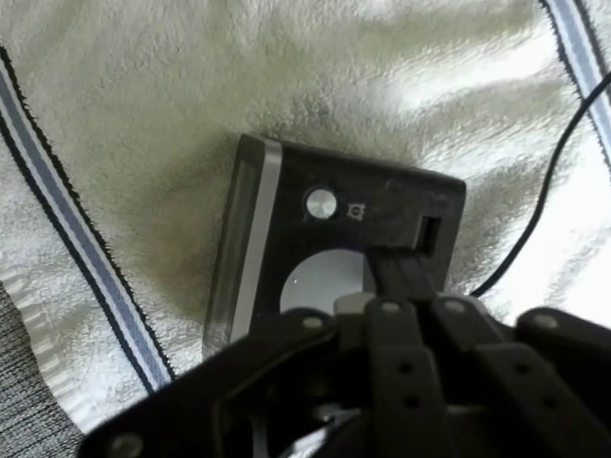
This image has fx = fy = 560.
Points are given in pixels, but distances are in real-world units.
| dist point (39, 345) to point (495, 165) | 22 centimetres |
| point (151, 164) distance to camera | 24 centimetres |
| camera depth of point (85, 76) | 23 centimetres |
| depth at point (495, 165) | 24 centimetres |
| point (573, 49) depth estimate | 24 centimetres |
